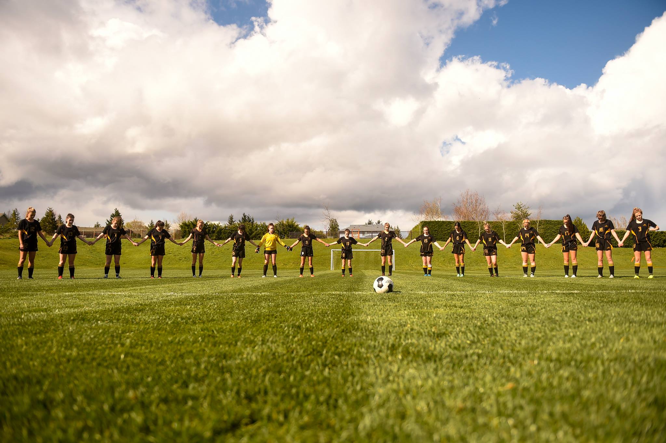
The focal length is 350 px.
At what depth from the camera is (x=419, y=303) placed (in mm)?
5344

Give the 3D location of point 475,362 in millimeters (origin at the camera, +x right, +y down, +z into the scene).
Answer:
(932, 926, 2305)

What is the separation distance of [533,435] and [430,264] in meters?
15.1

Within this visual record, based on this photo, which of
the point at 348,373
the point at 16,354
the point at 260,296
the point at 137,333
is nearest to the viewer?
the point at 348,373

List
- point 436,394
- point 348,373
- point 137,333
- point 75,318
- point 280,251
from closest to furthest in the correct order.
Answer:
point 436,394 < point 348,373 < point 137,333 < point 75,318 < point 280,251

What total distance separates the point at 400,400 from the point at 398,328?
5.61 feet

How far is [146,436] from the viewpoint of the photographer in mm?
1439

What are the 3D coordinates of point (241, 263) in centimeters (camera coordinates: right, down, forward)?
(-400, 183, 1533)

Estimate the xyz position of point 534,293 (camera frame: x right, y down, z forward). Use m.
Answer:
(3.89, 1.39, 6.80)

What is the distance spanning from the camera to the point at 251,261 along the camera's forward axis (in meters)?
32.2

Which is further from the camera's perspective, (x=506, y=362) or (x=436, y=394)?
(x=506, y=362)

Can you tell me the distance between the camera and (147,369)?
2.26 m

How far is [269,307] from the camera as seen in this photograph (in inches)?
197

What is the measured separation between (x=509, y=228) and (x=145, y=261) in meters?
42.5

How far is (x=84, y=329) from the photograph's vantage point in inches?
134

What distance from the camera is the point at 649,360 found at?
2.17 m

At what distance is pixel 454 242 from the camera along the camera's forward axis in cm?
1592

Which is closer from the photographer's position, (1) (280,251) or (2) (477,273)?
(2) (477,273)

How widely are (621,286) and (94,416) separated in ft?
34.1

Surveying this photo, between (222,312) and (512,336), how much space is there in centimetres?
332

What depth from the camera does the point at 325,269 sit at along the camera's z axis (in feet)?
95.1

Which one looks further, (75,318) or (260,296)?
(260,296)

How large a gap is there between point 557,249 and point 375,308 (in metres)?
37.9
